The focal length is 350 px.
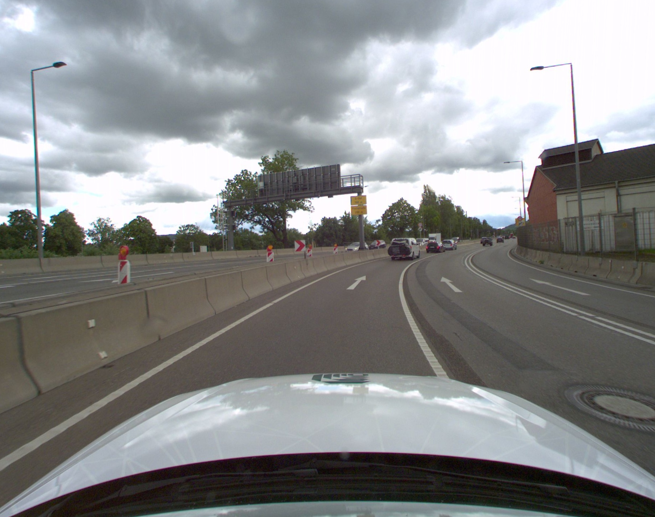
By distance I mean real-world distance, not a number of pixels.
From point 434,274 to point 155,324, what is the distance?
45.3 feet

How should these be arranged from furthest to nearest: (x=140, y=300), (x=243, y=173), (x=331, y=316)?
(x=243, y=173), (x=331, y=316), (x=140, y=300)

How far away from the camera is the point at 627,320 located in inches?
269

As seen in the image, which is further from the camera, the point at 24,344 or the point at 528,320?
the point at 528,320

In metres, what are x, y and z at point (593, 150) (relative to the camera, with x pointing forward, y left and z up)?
(29.77, -23.63, 9.49)

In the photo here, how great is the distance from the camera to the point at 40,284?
13781 millimetres

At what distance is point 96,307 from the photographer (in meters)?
4.66

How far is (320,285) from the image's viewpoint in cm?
1288

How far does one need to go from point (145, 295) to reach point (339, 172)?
27821 mm

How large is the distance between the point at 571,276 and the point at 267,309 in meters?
15.0

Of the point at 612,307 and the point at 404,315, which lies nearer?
the point at 404,315

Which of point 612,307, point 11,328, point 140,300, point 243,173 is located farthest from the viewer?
point 243,173

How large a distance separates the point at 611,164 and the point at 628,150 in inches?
126

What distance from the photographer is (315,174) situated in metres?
32.7

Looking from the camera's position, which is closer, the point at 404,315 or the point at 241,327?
the point at 241,327

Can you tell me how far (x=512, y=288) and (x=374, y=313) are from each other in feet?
22.1

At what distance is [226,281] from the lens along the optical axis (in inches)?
344

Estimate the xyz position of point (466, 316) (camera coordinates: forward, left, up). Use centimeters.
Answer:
(733, -295, -120)

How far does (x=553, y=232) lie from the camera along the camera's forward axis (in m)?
21.9

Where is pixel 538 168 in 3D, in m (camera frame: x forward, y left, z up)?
(34.19, -21.44, 9.09)

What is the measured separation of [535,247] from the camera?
27.2m

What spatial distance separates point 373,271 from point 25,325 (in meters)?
16.1

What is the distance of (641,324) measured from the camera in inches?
258
